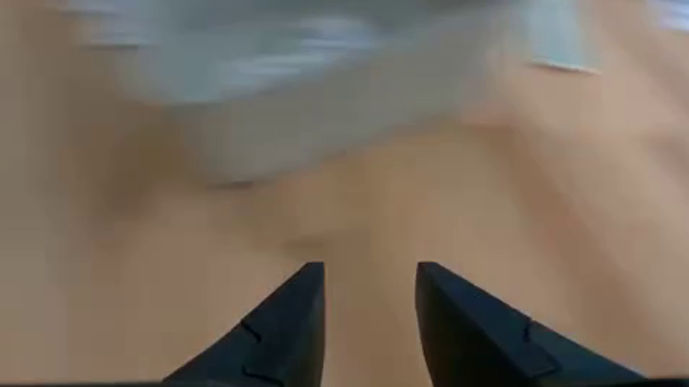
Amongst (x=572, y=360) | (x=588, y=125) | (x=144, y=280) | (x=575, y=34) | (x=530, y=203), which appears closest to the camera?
(x=572, y=360)

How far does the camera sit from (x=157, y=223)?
0.243 meters

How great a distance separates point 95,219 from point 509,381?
0.237m

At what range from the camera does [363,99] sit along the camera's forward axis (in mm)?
231

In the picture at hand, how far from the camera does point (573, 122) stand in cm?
28.1

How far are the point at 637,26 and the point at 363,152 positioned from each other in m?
0.214

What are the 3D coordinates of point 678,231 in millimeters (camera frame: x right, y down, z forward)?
(174, 20, 248)

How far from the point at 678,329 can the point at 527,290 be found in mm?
71

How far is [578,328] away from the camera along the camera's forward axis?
0.223 meters

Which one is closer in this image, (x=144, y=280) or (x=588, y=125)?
(x=144, y=280)

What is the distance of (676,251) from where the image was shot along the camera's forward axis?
0.243m

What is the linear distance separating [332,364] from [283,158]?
106 mm

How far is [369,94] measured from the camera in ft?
0.754

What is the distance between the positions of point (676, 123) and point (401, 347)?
21.5 cm

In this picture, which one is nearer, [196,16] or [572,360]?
[572,360]

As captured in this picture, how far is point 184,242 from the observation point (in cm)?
23.8

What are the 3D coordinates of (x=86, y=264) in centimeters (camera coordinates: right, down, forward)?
(-13.0, 3.6, 23.1)

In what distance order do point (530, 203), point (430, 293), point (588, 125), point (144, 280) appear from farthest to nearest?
point (588, 125), point (530, 203), point (144, 280), point (430, 293)

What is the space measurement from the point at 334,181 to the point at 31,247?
0.161 m

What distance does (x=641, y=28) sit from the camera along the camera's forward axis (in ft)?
1.052

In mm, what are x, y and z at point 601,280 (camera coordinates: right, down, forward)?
(127, 43, 234)

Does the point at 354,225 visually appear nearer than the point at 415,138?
Yes

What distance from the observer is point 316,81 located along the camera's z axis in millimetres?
200
